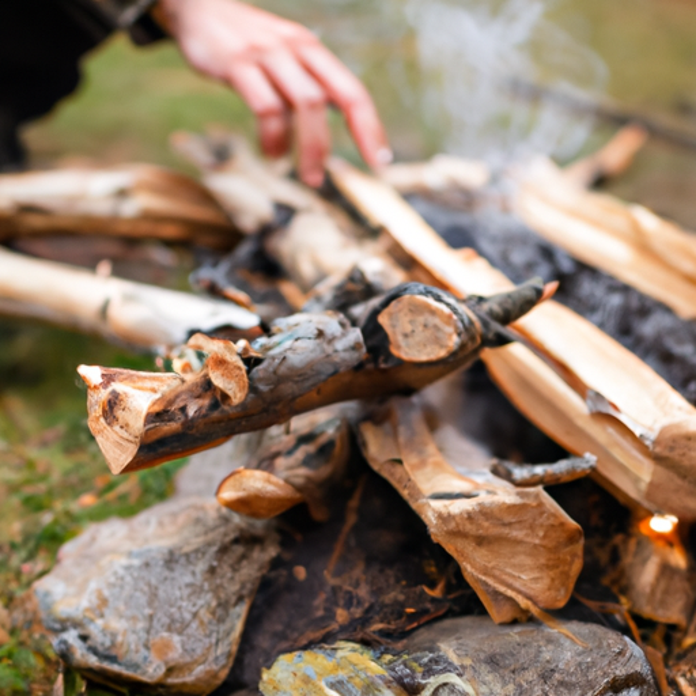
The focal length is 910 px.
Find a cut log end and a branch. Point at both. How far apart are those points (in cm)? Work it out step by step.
Cut log end: pixel (257, 494), depth ≈ 63.6 cm
Branch: pixel (291, 471), depth ≈ 66.3 cm
Offset across the image ≈ 2.5 cm
Depth offset = 66.3 − 63.6 = 2.7 cm
Total distance = √(offset across the image² + depth offset²) = √(2.5² + 2.7²) = 3.7 cm
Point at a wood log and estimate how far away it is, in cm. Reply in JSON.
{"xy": [287, 377], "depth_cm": 59.7}
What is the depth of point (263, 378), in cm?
58.9
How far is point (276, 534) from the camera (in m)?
0.697
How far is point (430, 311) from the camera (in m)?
0.606
